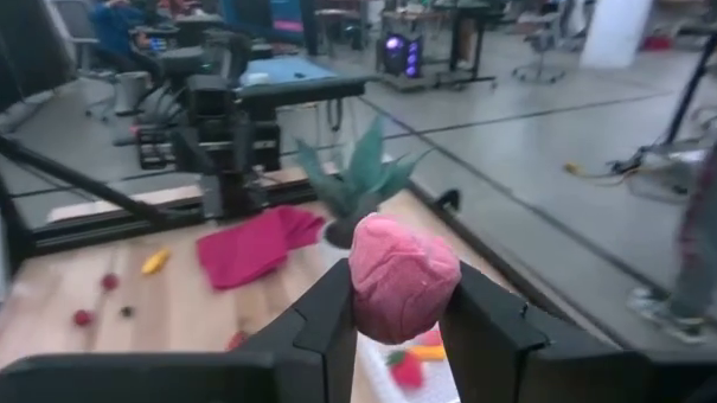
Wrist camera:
If you measured from the camera, would the pink ball at (403, 280) or the spot at pixel (404, 363) be closer?

pink ball at (403, 280)

How far is the spot at pixel (404, 363) away from the pink ball at (403, 280)? Measure in m.

0.39

depth check: the spot at pixel (47, 231) vs the spot at pixel (225, 134), which is farther

spot at pixel (47, 231)

how much further back is the spot at pixel (482, 88) compared to the spot at pixel (542, 161)
Measure in m.

1.95

Depth to the spot at pixel (546, 95), please. Measure in m.

4.72

